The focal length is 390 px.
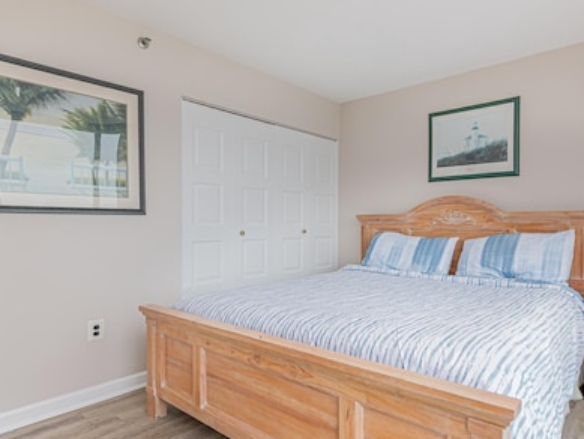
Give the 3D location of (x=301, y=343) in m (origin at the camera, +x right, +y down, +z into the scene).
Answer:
(0.05, 0.51, 1.60)

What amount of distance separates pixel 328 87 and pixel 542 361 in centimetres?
323

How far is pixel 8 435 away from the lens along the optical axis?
2306 mm

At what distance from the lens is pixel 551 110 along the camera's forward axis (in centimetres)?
277

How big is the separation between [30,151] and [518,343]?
265 centimetres

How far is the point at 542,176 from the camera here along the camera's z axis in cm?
281

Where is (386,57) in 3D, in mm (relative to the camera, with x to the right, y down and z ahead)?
(794, -1317, 3121)

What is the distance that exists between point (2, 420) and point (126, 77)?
2.12 m

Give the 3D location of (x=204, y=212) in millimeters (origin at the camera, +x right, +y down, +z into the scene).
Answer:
(-646, -49, 3217)

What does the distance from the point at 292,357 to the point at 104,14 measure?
249 cm

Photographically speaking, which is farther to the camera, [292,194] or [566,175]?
[292,194]

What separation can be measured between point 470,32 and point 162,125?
89.8 inches

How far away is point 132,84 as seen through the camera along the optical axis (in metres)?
2.86

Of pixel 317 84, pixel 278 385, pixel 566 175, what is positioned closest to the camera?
pixel 278 385

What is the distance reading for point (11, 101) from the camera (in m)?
2.40

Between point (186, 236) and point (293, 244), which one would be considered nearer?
point (186, 236)

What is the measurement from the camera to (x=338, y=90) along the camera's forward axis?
3976 millimetres

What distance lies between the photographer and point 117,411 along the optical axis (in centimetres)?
249

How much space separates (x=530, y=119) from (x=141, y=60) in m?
2.93

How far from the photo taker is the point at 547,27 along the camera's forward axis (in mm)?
2457

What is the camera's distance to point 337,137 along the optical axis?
4.31 meters

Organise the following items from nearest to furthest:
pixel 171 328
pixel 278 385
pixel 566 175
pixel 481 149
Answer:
pixel 278 385 < pixel 171 328 < pixel 566 175 < pixel 481 149

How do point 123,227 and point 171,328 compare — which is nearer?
point 171,328
